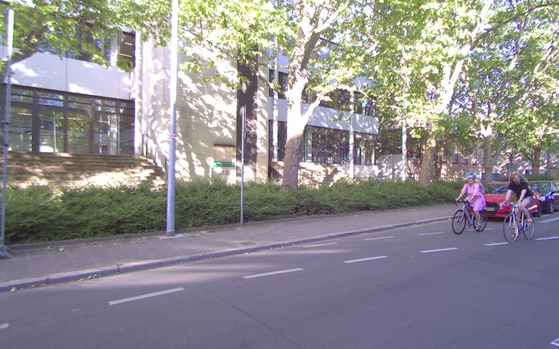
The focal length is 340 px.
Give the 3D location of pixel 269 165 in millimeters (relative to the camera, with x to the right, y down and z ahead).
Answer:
(-644, -517, 21195)

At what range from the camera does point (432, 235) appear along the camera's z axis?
347 inches

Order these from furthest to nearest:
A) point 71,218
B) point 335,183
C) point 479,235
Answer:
1. point 335,183
2. point 479,235
3. point 71,218

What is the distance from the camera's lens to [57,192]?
315 inches

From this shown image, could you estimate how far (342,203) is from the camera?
41.1 ft

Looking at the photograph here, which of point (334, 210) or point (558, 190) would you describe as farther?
point (558, 190)

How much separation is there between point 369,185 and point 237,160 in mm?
7322

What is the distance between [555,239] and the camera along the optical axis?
316 inches

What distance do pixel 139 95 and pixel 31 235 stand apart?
1092 cm

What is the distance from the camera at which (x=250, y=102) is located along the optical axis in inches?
752

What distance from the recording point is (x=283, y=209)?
1052 centimetres

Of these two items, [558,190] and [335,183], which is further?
[558,190]

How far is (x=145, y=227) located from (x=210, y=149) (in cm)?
990

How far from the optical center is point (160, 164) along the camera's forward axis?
54.8 feet

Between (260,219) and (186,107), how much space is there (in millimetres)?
9137

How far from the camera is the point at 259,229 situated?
29.5 feet

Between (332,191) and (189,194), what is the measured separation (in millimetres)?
6257

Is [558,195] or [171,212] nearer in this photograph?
[171,212]

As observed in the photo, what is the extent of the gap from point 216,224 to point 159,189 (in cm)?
212

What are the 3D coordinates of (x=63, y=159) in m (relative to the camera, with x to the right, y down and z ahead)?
(-8.61, -0.56, 13.87)

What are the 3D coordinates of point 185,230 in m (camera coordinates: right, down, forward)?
(-2.31, 1.34, 8.47)

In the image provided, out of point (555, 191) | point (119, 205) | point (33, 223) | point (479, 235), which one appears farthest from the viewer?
point (555, 191)

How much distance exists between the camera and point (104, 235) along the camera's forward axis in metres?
7.40
